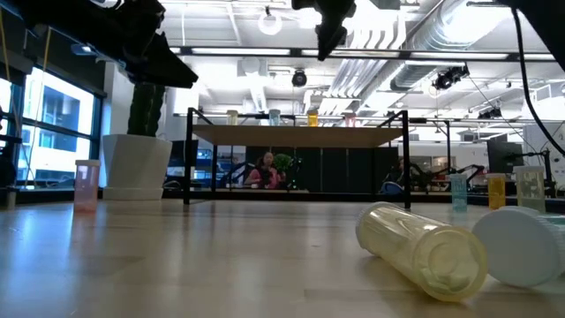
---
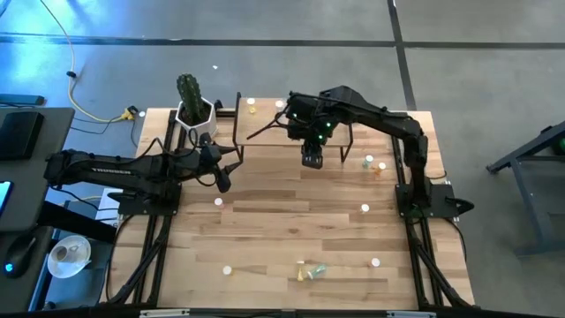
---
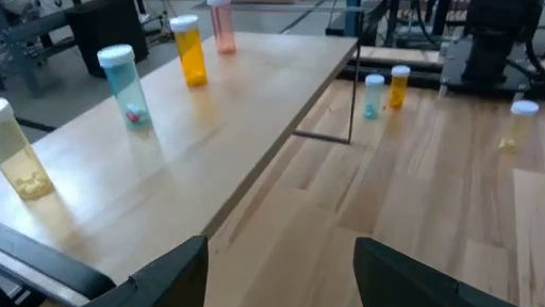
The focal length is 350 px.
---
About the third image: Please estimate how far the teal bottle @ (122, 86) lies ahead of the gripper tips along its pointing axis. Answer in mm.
189 mm
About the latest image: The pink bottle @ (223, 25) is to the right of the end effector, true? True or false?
false
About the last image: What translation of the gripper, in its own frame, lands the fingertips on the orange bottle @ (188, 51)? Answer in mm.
left 76 mm / up 71 mm / forward 260 mm
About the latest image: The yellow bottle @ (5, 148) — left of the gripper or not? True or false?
true
